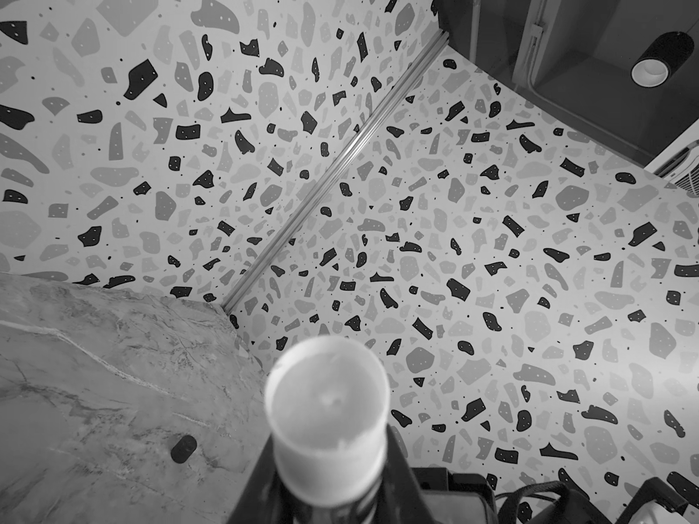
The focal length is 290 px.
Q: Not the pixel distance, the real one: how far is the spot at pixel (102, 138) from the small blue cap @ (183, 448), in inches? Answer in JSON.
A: {"estimate_in": 17.5}
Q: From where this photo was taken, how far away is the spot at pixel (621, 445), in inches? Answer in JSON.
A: {"estimate_in": 22.3}
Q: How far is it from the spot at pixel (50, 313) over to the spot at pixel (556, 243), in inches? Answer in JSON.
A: {"estimate_in": 37.8}
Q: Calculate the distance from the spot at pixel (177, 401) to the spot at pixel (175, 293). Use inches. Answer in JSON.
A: {"estimate_in": 12.6}
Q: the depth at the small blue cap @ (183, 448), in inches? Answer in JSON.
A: {"estimate_in": 15.4}
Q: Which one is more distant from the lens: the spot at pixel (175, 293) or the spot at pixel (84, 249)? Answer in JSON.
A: {"estimate": "spot at pixel (175, 293)"}
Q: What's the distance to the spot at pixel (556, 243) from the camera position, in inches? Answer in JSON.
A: {"estimate_in": 27.1}
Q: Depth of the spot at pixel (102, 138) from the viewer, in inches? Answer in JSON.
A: {"estimate_in": 17.0}
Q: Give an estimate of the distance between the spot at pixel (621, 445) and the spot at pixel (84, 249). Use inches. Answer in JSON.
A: {"estimate_in": 41.3}
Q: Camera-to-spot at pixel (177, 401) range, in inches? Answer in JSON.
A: {"estimate_in": 18.4}
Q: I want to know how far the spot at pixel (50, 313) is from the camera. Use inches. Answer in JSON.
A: {"estimate_in": 16.5}
